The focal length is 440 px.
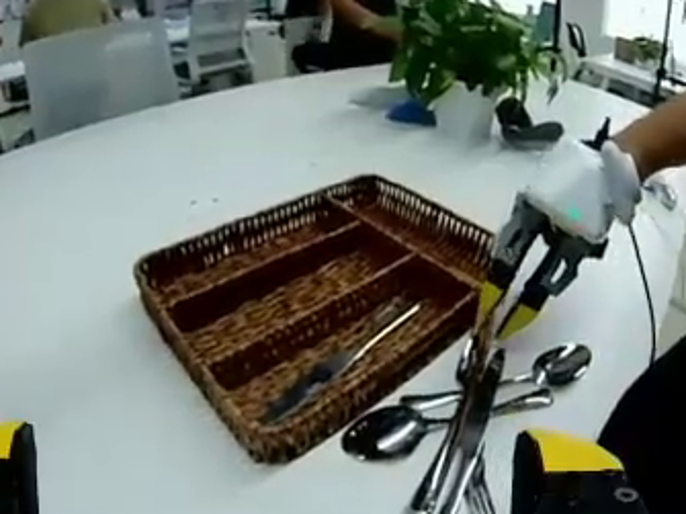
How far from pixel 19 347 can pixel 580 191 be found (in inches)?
21.25

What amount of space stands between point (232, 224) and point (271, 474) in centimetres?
28.7

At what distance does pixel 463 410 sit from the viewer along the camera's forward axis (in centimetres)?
33.8

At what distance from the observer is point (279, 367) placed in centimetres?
37.2

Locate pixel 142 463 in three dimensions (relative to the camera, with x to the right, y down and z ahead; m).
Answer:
(-0.148, 0.164, 0.280)

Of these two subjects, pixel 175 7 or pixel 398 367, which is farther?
pixel 175 7

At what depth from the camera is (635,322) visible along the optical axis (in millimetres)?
435

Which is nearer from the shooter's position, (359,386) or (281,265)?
(359,386)

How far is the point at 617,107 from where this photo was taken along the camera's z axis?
52.09 inches

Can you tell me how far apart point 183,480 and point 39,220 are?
49.9 cm

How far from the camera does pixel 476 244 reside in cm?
50.7

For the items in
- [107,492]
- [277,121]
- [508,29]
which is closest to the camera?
[107,492]

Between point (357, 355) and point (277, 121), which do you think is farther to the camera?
point (277, 121)

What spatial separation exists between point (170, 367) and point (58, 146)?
0.750 metres

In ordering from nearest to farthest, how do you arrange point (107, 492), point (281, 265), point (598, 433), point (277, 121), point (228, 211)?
point (107, 492), point (598, 433), point (281, 265), point (228, 211), point (277, 121)

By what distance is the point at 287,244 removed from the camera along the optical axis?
52.4 cm

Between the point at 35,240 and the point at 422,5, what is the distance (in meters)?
0.824

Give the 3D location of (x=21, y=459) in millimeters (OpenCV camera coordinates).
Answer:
(-73, 51, 73)

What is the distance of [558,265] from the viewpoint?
1.215 feet

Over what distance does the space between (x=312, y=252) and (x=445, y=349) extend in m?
0.176

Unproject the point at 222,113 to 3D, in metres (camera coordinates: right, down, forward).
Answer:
(-0.288, -0.347, 0.976)

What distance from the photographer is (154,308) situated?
380mm

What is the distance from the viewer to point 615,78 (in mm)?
2733
